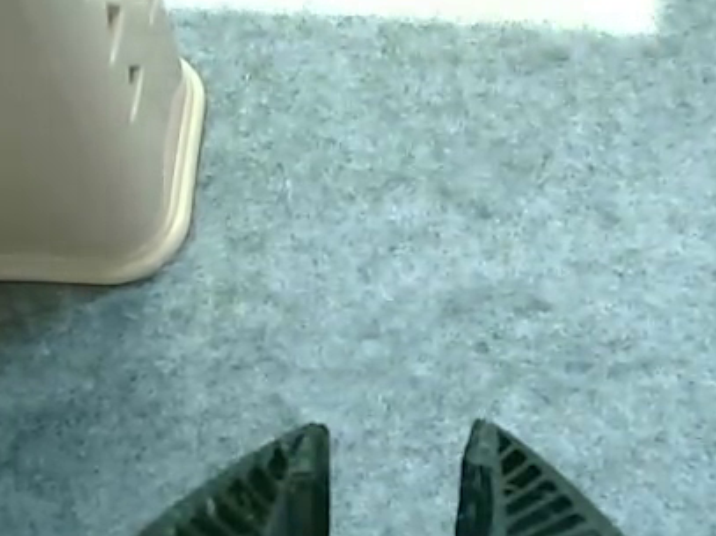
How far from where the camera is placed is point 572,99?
22.7 cm

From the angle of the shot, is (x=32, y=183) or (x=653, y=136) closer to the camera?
(x=32, y=183)

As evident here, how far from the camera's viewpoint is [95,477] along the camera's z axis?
17.2 cm

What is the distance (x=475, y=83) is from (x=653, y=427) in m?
0.109

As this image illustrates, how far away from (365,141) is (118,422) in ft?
0.320

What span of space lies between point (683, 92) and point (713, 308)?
70mm

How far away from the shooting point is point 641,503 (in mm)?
170

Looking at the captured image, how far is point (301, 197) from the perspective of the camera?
0.209 metres

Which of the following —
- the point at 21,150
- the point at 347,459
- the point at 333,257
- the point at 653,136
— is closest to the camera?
the point at 21,150

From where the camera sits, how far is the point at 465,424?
0.179 metres

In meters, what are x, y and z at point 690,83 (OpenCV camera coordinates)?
(0.096, -0.053, 0.230)

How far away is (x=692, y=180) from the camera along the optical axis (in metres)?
0.213

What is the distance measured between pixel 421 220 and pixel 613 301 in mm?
52

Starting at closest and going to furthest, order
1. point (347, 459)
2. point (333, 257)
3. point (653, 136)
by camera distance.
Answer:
point (347, 459)
point (333, 257)
point (653, 136)

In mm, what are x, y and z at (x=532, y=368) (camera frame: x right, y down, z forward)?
(41, 24, 186)

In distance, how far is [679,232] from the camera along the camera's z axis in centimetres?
20.5

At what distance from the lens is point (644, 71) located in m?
0.233

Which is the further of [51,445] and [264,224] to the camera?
[264,224]

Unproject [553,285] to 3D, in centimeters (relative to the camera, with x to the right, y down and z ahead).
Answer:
(4.9, 0.4, 19.7)

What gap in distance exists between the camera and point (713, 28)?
0.241 meters

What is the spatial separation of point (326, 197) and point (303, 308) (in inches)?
1.30

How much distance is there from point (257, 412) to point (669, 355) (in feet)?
0.322
